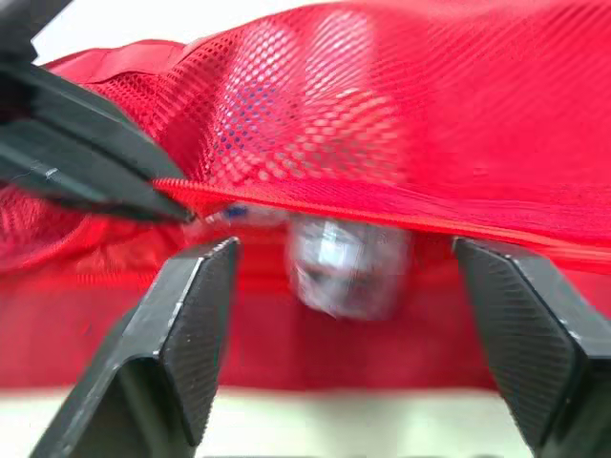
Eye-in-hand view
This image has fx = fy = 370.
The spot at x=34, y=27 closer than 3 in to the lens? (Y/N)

N

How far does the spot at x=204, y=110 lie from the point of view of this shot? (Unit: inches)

5.9 in

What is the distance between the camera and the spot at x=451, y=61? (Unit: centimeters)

13.8 cm

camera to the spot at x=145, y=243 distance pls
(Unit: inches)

5.8 in

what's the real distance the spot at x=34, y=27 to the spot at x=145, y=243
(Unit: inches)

3.2 in

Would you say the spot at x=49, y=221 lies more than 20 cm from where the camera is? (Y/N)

N

